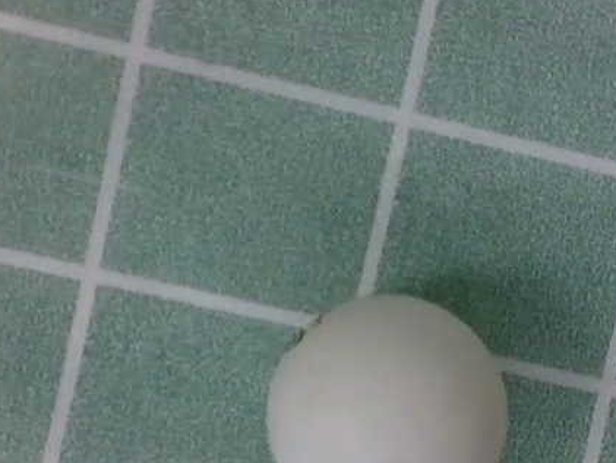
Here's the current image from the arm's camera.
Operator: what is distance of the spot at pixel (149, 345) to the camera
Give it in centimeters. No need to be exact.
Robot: 24 cm.
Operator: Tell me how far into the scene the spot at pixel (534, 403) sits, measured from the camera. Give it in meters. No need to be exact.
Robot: 0.24 m.
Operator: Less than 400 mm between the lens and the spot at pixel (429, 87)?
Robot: Yes.
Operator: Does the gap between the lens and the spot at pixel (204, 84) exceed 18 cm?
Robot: Yes.
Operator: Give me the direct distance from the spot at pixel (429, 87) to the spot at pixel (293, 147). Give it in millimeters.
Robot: 27 mm.
